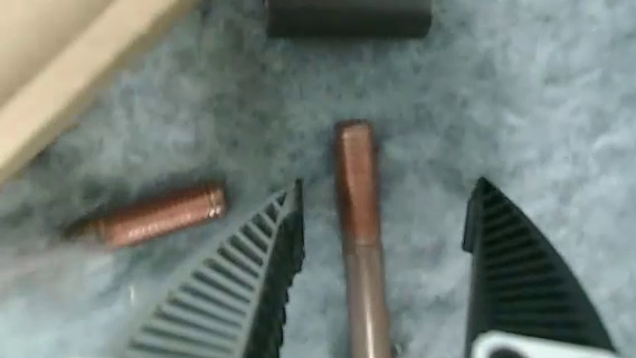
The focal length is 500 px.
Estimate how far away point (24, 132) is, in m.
0.08
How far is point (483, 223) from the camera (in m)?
0.11
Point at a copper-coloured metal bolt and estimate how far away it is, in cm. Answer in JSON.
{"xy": [150, 219], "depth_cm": 12.0}
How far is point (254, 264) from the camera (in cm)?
9.8
